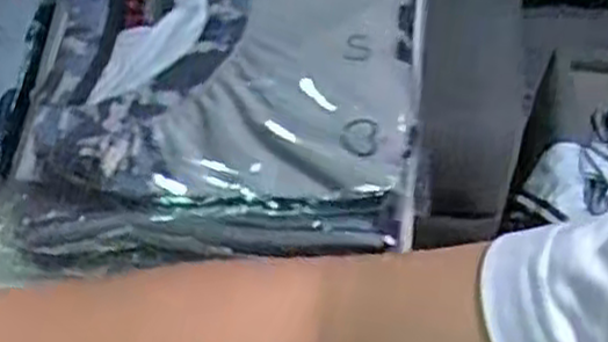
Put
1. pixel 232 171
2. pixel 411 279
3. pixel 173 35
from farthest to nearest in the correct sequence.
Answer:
pixel 173 35, pixel 232 171, pixel 411 279

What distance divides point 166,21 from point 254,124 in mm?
88

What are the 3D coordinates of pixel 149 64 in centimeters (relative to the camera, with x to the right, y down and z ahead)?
(-7.9, -5.4, 44.2)

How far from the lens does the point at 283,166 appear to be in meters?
0.402

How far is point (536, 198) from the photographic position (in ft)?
3.484

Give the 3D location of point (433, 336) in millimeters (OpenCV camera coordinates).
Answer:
(45, 59, 316)

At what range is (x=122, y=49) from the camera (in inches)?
17.84

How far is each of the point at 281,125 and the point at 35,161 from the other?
0.123 metres

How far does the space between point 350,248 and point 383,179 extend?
0.039 meters

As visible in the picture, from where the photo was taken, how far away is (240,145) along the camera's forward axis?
407 millimetres

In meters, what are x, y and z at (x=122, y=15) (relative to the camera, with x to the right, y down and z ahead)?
(-0.098, -0.084, 0.467)

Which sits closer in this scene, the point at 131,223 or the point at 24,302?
the point at 24,302

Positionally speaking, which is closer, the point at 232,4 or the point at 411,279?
the point at 411,279

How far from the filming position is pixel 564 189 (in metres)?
1.069

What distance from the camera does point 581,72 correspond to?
4.064ft

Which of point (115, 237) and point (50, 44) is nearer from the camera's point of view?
point (115, 237)

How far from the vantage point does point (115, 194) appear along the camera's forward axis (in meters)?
0.411

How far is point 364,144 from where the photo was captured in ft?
1.337

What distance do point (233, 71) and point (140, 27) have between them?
0.225 feet

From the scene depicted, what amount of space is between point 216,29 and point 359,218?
0.123 meters

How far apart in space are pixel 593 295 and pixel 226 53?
0.743 feet

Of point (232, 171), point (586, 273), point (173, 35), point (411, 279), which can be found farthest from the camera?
point (173, 35)

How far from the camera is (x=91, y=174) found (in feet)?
1.345
